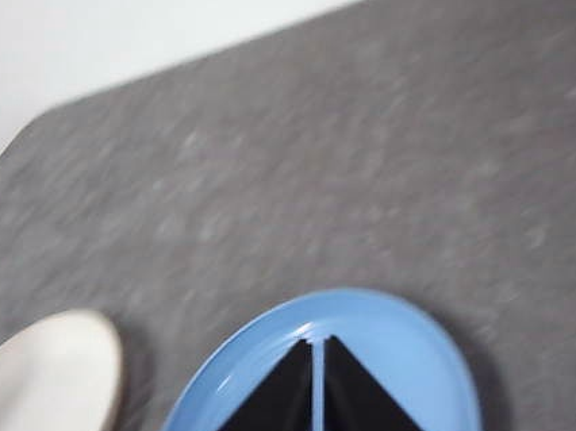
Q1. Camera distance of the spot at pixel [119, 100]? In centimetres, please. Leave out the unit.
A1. 88.7

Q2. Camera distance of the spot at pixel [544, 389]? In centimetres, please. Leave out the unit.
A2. 30.9

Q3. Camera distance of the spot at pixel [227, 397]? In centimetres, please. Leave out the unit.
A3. 39.3

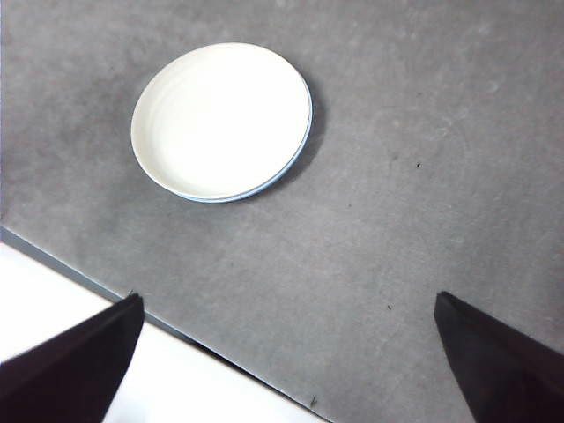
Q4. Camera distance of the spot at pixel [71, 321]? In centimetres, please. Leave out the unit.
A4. 42.5

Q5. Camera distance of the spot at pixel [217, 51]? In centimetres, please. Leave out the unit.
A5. 48.1

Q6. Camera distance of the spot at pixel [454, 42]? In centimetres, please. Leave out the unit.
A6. 45.3

